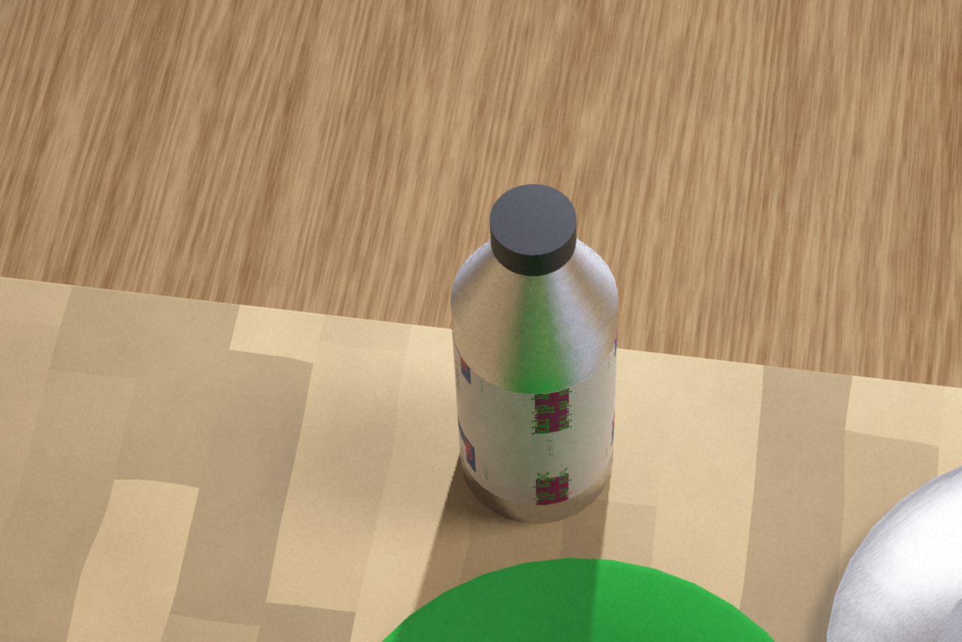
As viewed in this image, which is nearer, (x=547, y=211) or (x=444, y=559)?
(x=547, y=211)

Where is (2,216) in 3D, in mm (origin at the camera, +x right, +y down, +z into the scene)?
(-397, -87, 2147)

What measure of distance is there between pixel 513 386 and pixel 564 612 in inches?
3.97

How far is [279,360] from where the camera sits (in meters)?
1.06

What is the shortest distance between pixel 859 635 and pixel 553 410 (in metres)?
0.15

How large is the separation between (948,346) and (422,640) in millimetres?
1162

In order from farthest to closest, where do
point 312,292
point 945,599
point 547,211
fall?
point 312,292 > point 945,599 > point 547,211

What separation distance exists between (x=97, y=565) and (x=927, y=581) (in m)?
0.32

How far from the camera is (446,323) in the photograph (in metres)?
2.08

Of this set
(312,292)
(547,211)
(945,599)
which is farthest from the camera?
(312,292)

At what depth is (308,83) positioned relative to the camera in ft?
7.27

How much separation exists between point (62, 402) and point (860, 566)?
327 mm

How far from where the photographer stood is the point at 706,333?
2066mm

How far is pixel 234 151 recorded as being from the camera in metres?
2.18

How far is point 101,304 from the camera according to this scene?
3.522 ft

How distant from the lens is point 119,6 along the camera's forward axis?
226.6 centimetres

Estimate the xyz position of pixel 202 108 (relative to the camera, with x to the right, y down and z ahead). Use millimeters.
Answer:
(-237, -181, 2203)

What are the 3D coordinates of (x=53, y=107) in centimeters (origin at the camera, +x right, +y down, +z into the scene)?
(-36.5, -18.3, 220.8)

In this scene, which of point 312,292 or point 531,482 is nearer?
point 531,482

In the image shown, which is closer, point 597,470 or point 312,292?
point 597,470

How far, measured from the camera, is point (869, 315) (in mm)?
2072

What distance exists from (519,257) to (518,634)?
0.543ft

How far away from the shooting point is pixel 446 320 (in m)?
2.08
